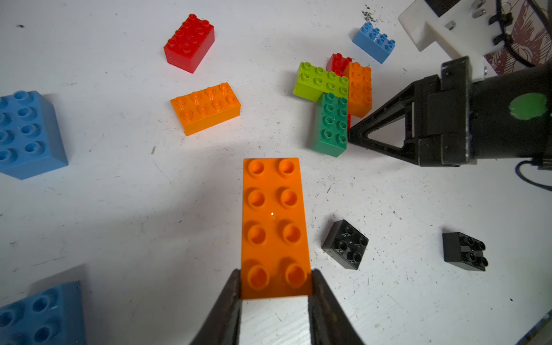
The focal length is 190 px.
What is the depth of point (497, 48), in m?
0.153
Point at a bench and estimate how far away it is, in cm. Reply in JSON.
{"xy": [119, 209], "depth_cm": 16.7}
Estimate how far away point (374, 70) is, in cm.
32.2
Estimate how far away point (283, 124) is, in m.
0.239
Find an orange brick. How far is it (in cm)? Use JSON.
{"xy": [274, 226], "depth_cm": 9.2}
